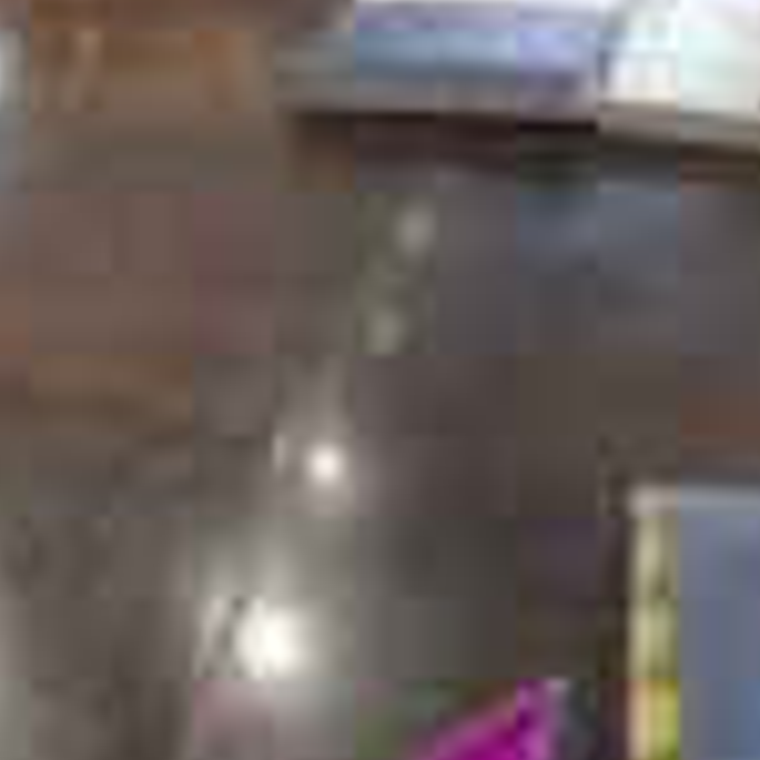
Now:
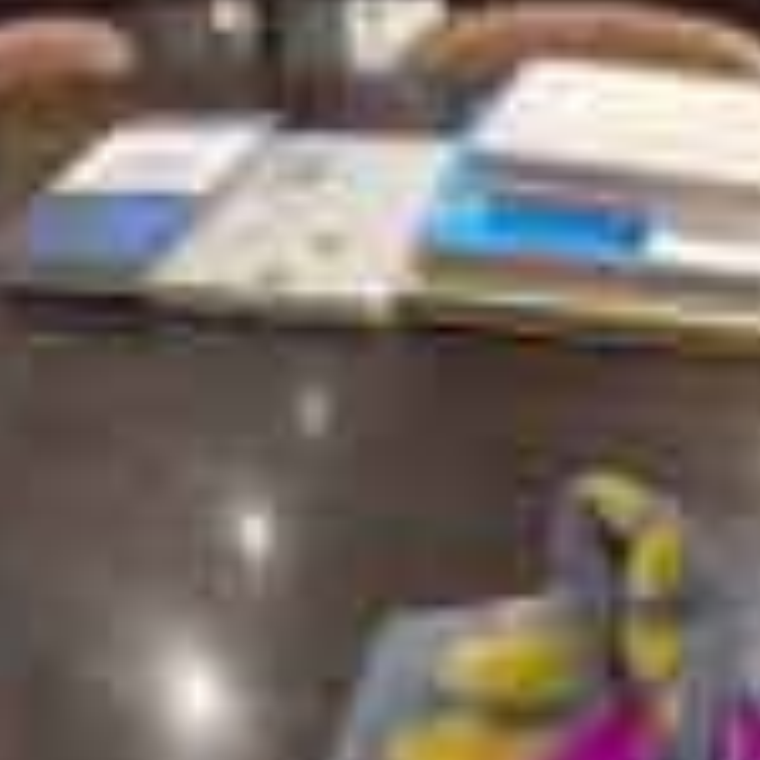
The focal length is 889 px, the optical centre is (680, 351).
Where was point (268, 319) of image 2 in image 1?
[758, 154]
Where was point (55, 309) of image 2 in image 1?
[431, 133]
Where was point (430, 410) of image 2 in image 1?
out of view
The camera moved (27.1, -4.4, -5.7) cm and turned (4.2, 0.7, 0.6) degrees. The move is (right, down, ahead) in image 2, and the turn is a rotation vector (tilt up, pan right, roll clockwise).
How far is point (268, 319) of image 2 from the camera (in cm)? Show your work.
Match in image 1: (758, 154)
Lens distortion: too large to triangulate
Estimated depth ≈ 47.2 cm
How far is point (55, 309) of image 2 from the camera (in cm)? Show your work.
Match in image 1: (431, 133)
Lens distortion: too large to triangulate
Estimated depth ≈ 45.4 cm
